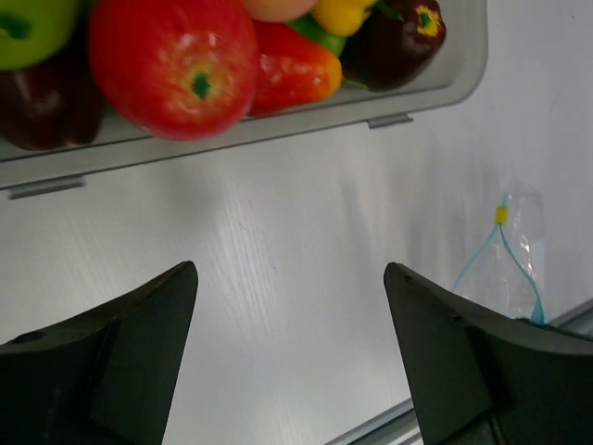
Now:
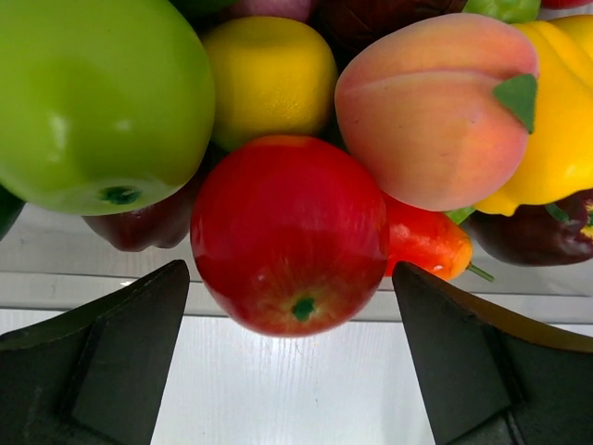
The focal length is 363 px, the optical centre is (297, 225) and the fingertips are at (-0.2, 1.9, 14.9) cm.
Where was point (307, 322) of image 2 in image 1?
[209, 100]
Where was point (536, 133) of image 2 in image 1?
out of view
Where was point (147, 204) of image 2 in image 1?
[42, 55]
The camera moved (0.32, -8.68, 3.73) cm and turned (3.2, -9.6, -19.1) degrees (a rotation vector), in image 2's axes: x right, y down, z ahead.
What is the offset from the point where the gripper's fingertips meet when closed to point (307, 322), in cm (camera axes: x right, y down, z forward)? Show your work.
In image 1: (209, 100)
Lens distortion: small
Corrected for the turn = (209, 100) rotated by (-3.2, 9.6, 19.1) degrees = (312, 113)
Shift in y = 113 - 322 = -209 px
Pixels from centre = 113 - 225 = -112 px
Depth = (focal length · move down - pixels from centre · move ahead) / shift = (363 · (-8.68) - (-112) · 3.73) / (-209) = (-3150.84 - (-417.76)) / (-209) = -2733.08 / (-209) = 13.1 cm
Right of the camera = (x - centre x) · depth / focal length = (307 - 297) · 13.1 / 363 = 0.4 cm
Down from the camera = (y - centre y) · depth / focal length = (322 - 225) · 13.1 / 363 = 3.5 cm
From the fingertips = (right, down, depth) - fingertips = (0.4, 3.5, 13.1) - (-0.2, 1.9, 14.9) = (0.6, 1.6, -1.8) cm
Between the fingers? yes
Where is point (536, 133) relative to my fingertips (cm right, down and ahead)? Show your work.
In image 1: out of view, so can't triangulate
Depth ≈ 16.0 cm
Right of the camera ≈ 10.7 cm
Down from the camera ≈ -4.1 cm
From the fingertips = (right, down, depth) - fingertips = (10.7, -4.1, 16.0) - (-0.2, 1.9, 14.9) = (10.9, -6.0, 1.1) cm
Between the fingers? no
